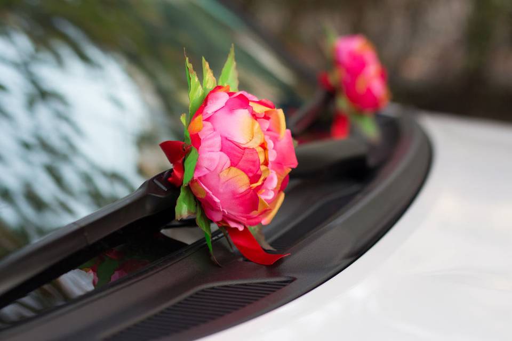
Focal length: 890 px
> The flower decoration on wiper at (230,160), length end to end? Measure in cm.
14.0 centimeters
> In terms of distance to the camera, which is greater: the red ribbon at (252,247) or the blurred pink flower in background at (360,73)?
the blurred pink flower in background
> How long is the blurred pink flower in background at (360,73), measured along its longest visible side? Measure in cm.
9.0 centimeters
